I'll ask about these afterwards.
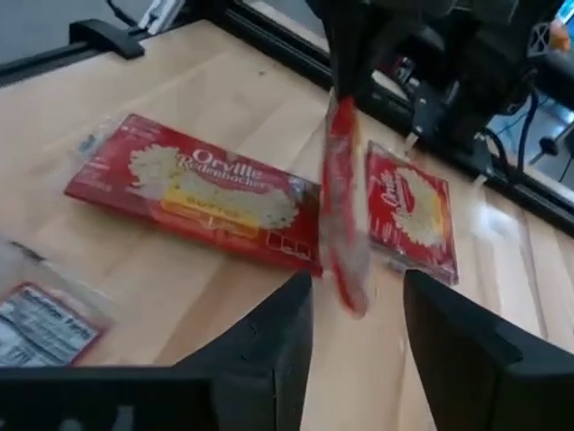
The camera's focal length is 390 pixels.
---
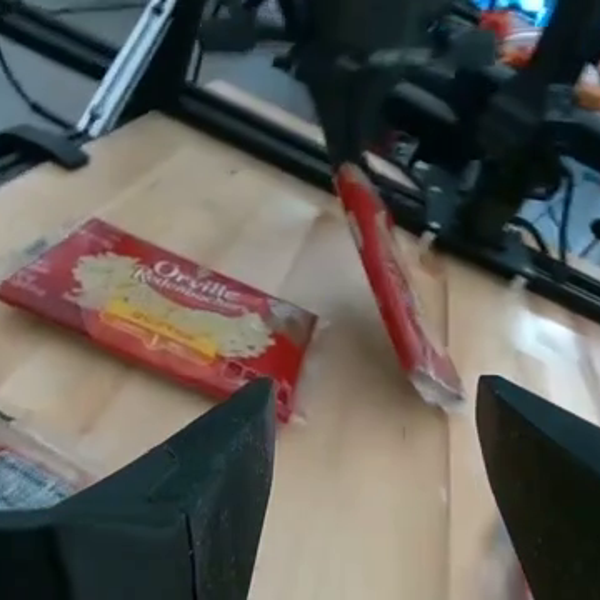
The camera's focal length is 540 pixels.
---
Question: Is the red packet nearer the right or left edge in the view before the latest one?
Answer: left

